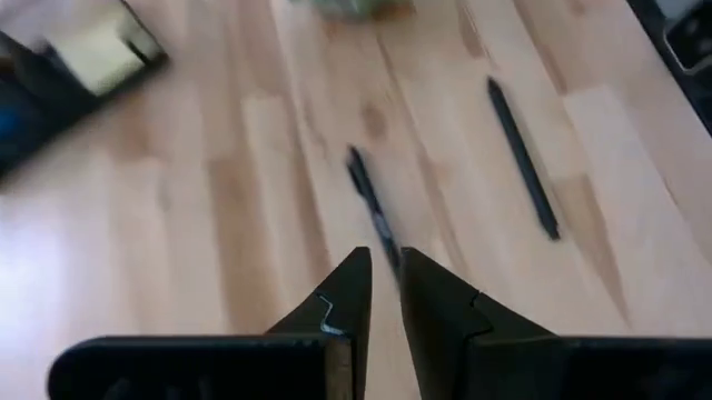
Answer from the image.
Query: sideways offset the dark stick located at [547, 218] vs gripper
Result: Right 13.1 cm.
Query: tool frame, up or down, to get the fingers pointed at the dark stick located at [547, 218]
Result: Down.
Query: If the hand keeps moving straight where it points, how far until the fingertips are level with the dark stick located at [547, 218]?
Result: 15.3 cm.
